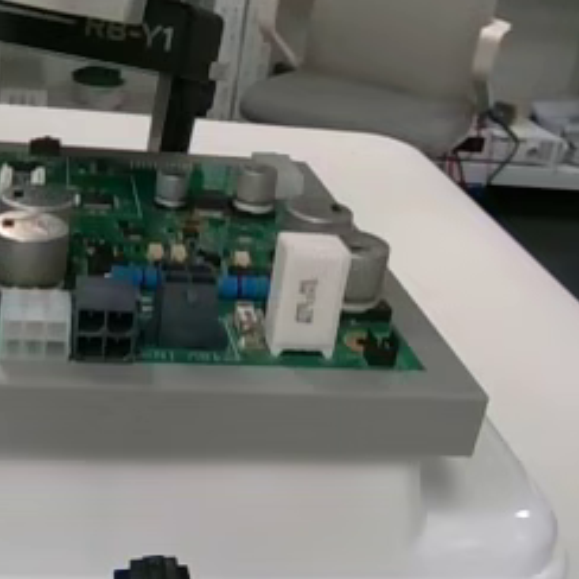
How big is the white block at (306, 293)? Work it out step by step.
Actual span ≈ 2.4 cm
Opposite edges: (298, 349), (316, 236)
Span in pixels = √((316 − 298)² + (349 − 236)²) = 114 px
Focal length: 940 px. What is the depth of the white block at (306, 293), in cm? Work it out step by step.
Depth = focal length × actual span ÷ span in pixels = 940 × 2.4 ÷ 114 = 19.8 cm
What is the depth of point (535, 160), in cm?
276.4
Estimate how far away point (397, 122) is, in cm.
202.5
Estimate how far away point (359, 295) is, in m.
0.216
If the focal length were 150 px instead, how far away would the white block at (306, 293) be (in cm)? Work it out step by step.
Depth = focal length × actual span ÷ span in pixels = 150 × 2.4 ÷ 114 = 3.2 cm
